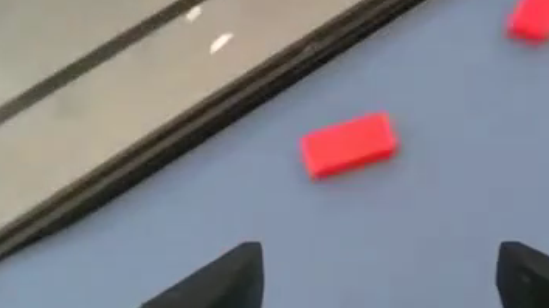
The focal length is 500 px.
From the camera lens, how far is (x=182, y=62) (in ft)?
5.262

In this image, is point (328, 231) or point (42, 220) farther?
point (42, 220)

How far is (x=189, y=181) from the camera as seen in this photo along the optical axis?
1.276ft

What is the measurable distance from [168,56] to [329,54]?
1302 mm

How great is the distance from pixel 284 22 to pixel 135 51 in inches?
19.00

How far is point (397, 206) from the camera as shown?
0.336m

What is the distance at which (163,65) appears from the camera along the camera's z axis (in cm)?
161.9

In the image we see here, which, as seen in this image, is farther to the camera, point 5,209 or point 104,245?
point 5,209

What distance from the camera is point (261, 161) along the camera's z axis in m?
0.381

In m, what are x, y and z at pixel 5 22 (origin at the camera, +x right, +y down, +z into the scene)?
(-0.923, -0.455, 1.893)

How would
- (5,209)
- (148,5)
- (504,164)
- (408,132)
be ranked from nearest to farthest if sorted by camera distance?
(504,164)
(408,132)
(5,209)
(148,5)

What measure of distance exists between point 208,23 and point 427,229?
144.6cm

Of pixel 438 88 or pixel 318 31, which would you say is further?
pixel 318 31

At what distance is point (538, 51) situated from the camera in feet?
1.185

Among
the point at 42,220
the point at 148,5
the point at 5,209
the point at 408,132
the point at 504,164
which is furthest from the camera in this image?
the point at 148,5

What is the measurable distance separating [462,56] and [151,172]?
257mm

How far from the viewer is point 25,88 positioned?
1.712 m

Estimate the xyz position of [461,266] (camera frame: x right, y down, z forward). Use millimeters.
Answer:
(120, 73, 307)

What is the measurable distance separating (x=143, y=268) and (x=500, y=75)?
29.6 centimetres

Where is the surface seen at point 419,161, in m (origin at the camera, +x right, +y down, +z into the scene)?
(0.103, 0.005, 0.347)

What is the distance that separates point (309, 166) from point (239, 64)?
122.2 cm

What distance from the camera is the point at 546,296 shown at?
0.263 ft

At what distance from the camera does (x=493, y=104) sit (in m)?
0.352
